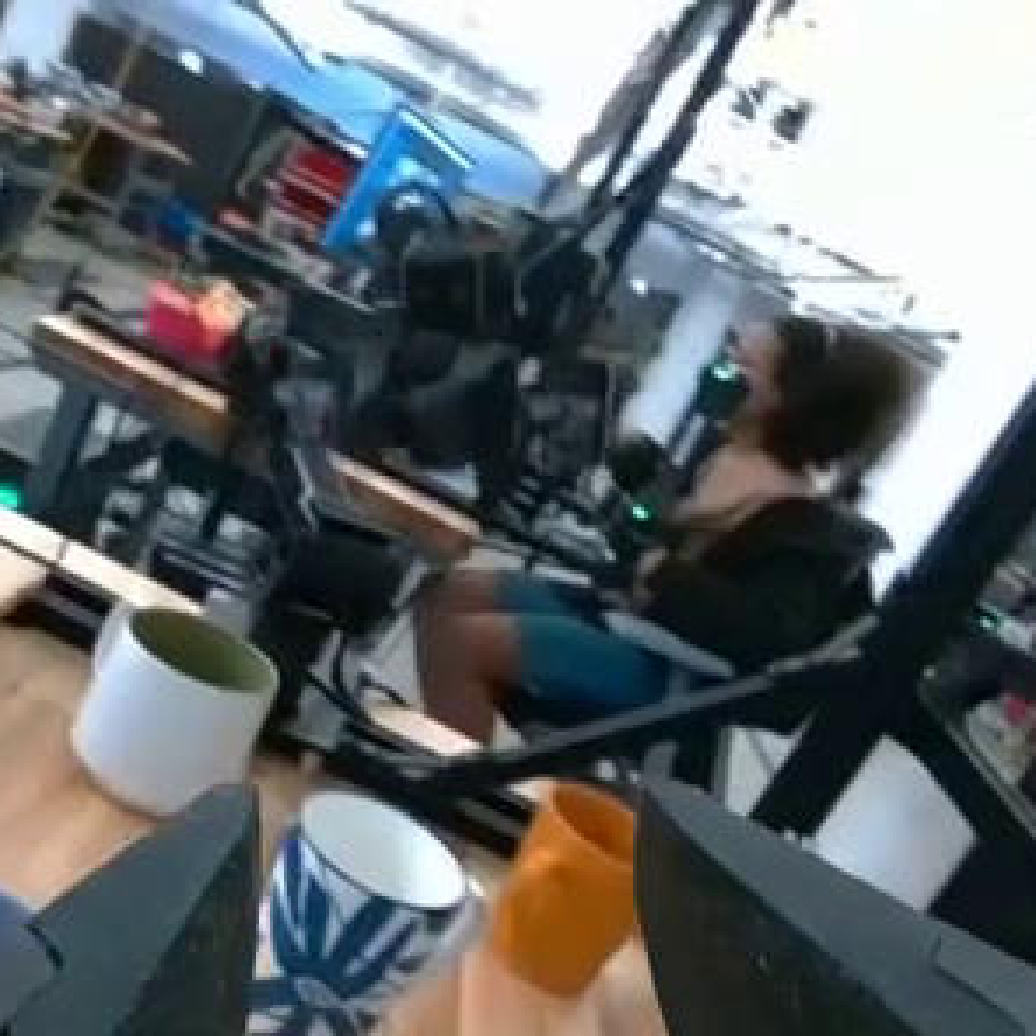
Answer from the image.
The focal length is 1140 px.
Question: Which is nearer the right edge of the frame, the white mug at [180, 698] or the blue-flowered mug at [372, 915]?
1) the blue-flowered mug
2) the white mug
Answer: 1)

Question: Sweeping a sheet leftward across the whole view, which ends up covered last: the blue-flowered mug at [372, 915] or the white mug at [180, 698]?
1) the white mug
2) the blue-flowered mug
Answer: 1)

